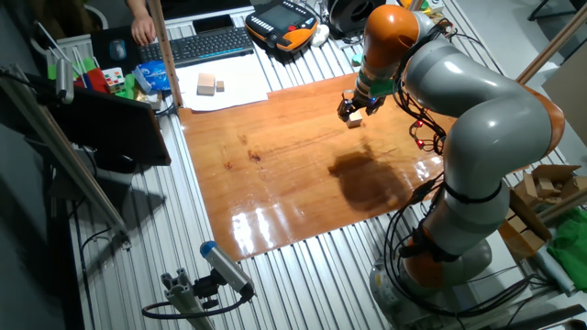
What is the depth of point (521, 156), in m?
0.707
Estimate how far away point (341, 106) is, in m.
1.259
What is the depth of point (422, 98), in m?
0.866
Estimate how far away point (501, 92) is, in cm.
77.8
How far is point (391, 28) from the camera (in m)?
0.943
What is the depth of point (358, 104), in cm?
124.8
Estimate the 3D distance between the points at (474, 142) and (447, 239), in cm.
27.7
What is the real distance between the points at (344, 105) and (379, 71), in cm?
19.6
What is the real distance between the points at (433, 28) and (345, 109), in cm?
35.2
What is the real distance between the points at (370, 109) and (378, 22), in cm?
41.1
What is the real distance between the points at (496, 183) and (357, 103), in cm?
55.9
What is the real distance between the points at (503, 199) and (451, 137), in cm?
18.4
